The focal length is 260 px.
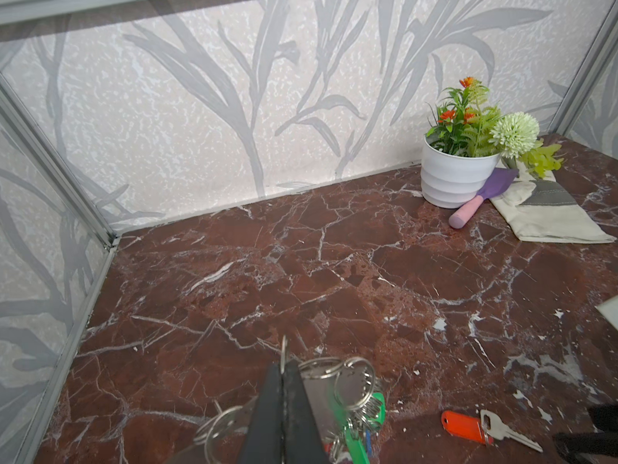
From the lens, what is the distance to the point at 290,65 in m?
0.508

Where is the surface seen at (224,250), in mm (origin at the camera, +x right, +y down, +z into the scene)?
(-174, 35, 512)

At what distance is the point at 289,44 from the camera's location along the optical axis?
487 millimetres

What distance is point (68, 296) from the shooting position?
1.534 ft

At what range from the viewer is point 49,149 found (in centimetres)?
44.8

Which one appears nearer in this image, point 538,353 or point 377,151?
point 538,353

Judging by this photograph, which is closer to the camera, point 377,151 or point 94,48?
point 94,48

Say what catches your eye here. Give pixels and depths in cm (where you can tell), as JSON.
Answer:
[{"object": "marble", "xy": [463, 425], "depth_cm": 30.4}, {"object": "keyring", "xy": [355, 407]}]

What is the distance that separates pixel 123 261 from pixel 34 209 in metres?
0.169

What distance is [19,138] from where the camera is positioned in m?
0.410

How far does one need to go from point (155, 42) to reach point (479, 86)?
555mm

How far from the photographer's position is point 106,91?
0.438 metres

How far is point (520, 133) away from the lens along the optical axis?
0.437 metres

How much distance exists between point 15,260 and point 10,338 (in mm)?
114

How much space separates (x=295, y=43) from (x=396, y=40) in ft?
0.675

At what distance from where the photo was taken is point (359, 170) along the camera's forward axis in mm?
701

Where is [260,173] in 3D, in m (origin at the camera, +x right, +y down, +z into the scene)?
(-0.121, -0.133, 0.626)

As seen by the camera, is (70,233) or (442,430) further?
(70,233)
